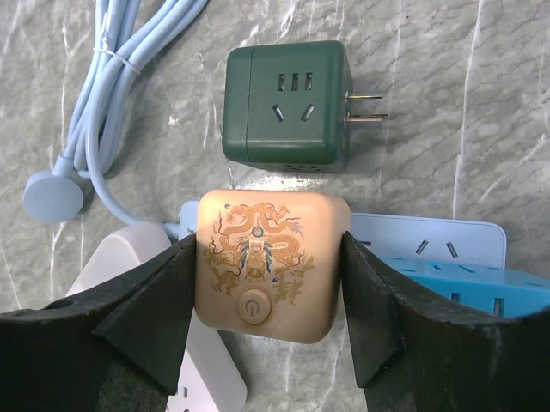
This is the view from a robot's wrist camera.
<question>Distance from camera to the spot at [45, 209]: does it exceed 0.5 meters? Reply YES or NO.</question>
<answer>NO.</answer>
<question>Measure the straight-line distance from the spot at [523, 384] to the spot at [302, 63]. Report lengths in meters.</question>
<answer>0.143</answer>
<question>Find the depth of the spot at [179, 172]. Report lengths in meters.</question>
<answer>0.235</answer>
